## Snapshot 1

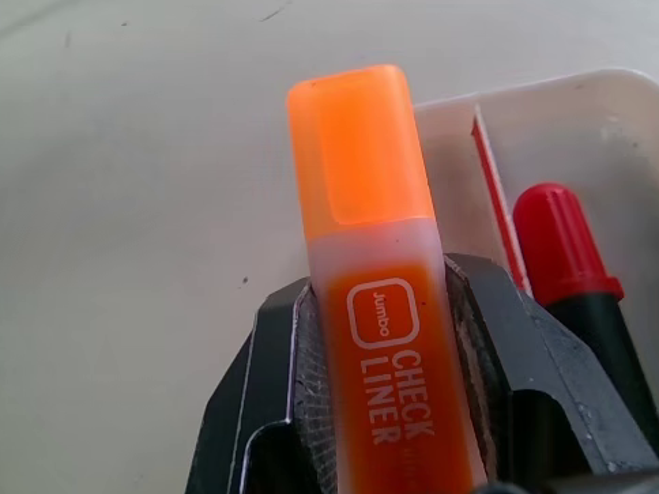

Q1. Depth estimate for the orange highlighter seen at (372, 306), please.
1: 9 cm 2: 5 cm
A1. 1

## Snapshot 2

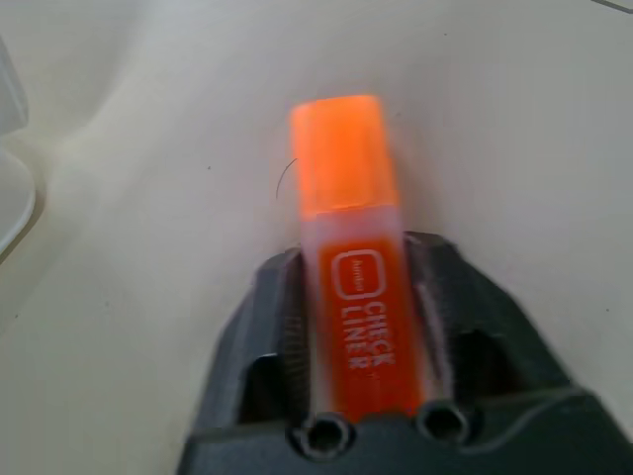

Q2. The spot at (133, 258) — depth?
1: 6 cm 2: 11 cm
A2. 2

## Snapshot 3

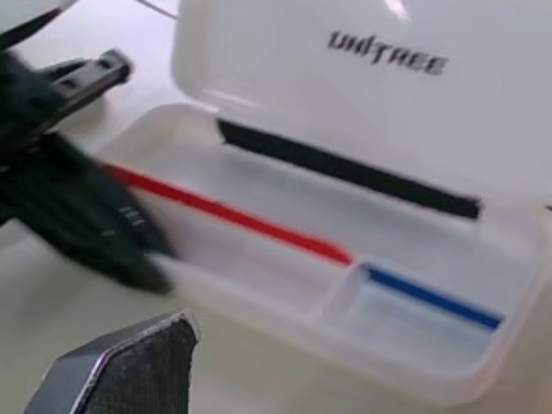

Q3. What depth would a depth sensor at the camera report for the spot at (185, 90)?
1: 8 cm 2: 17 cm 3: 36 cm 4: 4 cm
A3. 3

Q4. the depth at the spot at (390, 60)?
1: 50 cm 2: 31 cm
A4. 2

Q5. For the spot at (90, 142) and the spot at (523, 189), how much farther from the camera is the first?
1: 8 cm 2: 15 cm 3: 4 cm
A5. 1

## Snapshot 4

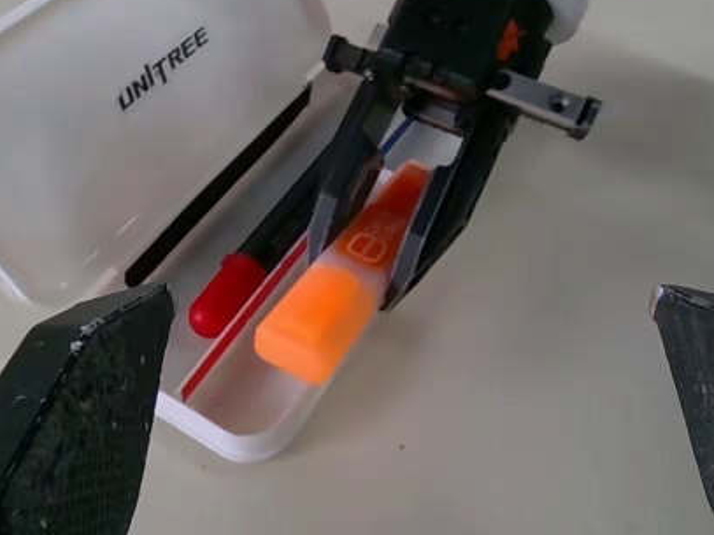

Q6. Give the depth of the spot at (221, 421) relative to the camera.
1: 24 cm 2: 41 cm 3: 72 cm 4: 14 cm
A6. 1

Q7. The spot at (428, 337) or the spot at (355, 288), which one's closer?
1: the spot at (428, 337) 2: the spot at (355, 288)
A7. 2

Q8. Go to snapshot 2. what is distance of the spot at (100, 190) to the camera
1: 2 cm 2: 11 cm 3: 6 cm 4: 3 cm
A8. 2

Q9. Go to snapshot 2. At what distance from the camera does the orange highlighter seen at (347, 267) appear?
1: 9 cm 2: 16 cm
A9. 1

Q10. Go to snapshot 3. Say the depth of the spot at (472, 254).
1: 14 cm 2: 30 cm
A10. 2

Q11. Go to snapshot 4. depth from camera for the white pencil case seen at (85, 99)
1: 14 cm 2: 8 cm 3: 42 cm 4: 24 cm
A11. 4

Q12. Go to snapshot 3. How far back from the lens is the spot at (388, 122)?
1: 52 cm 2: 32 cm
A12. 2

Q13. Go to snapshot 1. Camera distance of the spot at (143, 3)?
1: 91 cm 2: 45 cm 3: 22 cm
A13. 3

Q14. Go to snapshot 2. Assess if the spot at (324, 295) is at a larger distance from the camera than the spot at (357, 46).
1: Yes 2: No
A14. 2

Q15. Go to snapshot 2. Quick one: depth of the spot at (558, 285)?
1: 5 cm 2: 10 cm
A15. 2

